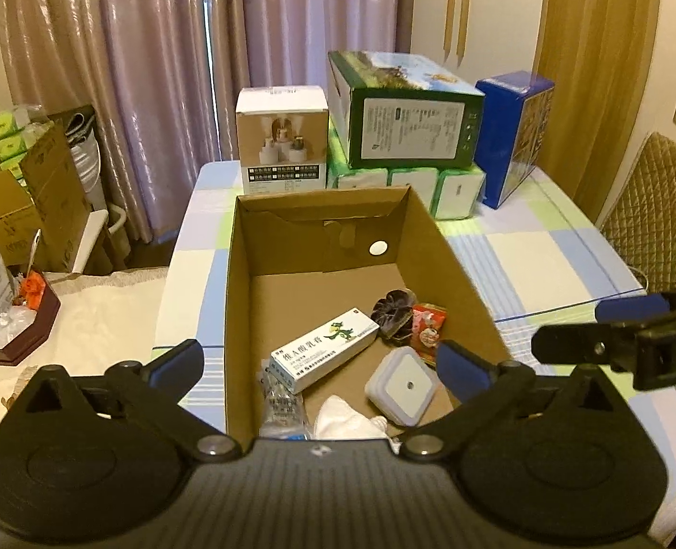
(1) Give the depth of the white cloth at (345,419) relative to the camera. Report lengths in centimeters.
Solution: 30.6
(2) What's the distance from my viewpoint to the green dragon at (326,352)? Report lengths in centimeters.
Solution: 36.0
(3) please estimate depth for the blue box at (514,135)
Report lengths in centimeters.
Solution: 52.8
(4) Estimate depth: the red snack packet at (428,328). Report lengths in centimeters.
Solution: 37.5
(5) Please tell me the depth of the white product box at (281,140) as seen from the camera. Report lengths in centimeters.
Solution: 49.9
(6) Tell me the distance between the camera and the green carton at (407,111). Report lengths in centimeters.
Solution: 46.4
